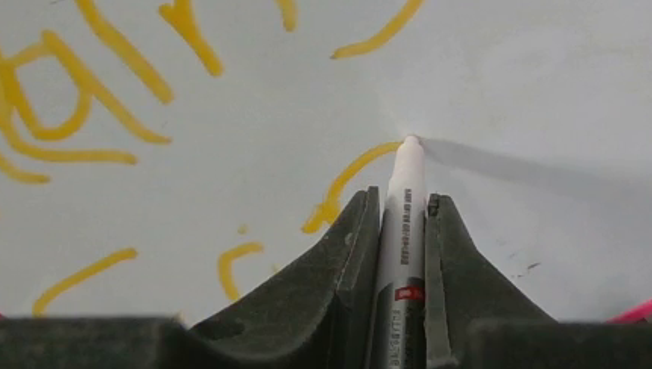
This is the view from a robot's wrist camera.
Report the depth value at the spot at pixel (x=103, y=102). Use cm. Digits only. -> 18.1
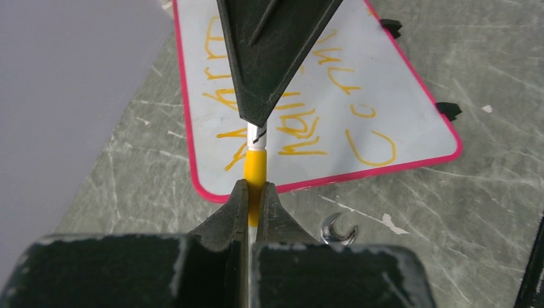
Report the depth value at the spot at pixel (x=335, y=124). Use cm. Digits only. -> 28.3
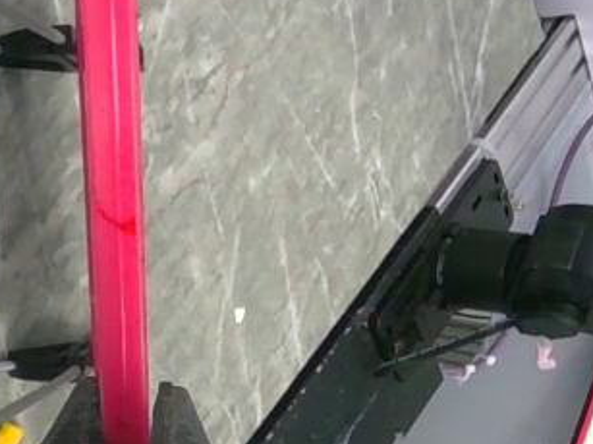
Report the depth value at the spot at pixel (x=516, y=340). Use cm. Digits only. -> 78.8
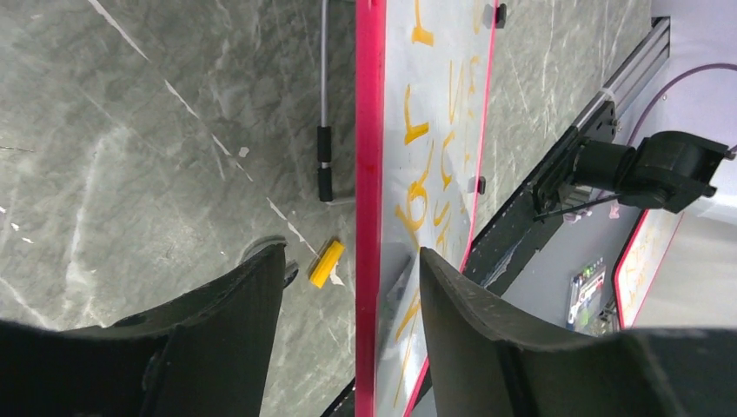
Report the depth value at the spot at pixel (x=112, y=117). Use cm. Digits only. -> 20.5
